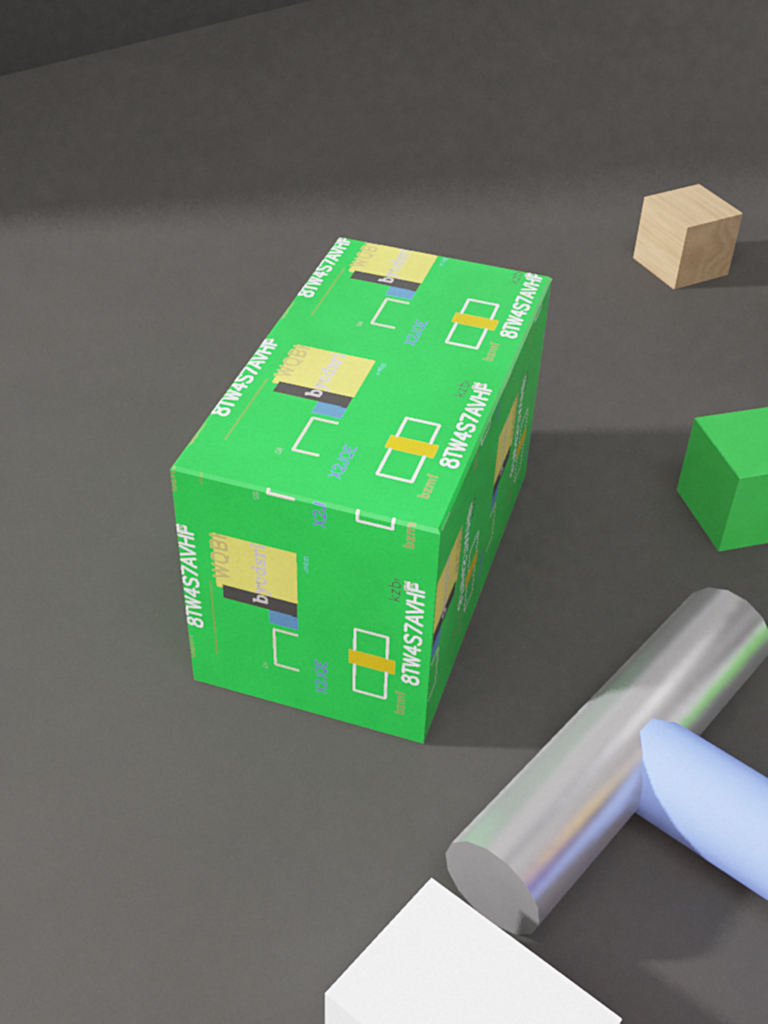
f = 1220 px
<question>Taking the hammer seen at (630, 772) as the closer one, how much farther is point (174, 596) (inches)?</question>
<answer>3</answer>
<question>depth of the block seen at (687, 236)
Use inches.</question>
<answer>19</answer>
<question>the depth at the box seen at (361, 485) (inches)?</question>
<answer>11</answer>
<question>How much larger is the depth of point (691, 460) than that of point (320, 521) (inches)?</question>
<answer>4</answer>
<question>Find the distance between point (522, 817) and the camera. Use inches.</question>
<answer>11</answer>
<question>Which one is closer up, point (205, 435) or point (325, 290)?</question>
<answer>point (205, 435)</answer>
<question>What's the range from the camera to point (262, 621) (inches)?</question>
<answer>12</answer>
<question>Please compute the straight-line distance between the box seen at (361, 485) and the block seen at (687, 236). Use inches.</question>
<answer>10</answer>
